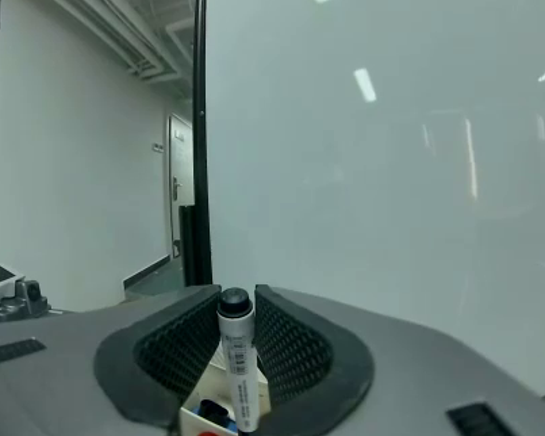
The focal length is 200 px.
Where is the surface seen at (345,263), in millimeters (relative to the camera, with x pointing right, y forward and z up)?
(69, 194, -43)

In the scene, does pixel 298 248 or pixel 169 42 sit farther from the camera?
pixel 169 42

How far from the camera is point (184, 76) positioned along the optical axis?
1831mm

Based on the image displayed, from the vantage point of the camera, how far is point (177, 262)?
2.520m

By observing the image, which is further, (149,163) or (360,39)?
(149,163)

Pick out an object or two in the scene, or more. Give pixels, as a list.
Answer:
- marker (237,382)

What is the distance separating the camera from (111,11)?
0.737 m

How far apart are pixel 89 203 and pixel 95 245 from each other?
347 millimetres

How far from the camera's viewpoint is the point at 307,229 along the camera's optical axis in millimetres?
200

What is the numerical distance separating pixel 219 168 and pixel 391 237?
0.615 ft

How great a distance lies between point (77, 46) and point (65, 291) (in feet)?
6.194

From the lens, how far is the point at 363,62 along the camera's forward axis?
16.2 cm

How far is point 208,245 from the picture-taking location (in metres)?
0.235

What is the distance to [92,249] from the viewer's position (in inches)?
49.27

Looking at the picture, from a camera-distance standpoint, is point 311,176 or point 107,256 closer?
point 311,176

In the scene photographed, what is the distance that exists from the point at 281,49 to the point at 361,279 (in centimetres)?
25.1

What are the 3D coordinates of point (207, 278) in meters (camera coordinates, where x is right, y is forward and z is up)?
(-0.077, 0.240, -0.075)

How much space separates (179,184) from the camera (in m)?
2.704
